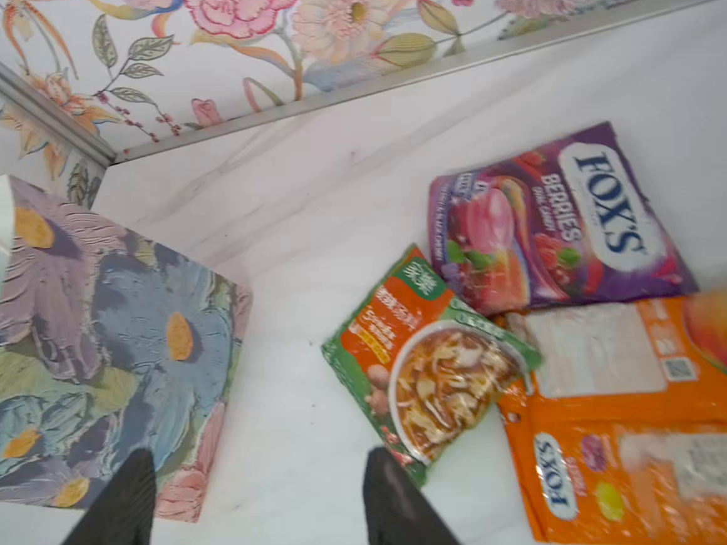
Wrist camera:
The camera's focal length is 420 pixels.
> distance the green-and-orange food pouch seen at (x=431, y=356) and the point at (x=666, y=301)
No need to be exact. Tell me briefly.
About 5 inches.
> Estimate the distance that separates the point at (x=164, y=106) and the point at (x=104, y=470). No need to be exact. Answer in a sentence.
That's roughly 21 inches.
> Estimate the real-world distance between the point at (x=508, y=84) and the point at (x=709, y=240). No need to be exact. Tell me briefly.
Best guess: 8 inches.
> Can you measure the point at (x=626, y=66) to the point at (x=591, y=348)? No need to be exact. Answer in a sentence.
They're about 9 inches apart.
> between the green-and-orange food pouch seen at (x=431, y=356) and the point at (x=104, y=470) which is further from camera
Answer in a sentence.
The green-and-orange food pouch seen at (x=431, y=356) is farther.
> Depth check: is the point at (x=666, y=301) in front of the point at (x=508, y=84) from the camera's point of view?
Yes
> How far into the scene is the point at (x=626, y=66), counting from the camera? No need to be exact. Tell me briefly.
Around 16 inches.
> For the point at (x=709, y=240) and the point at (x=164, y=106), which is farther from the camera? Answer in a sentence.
I'd go with the point at (x=164, y=106).
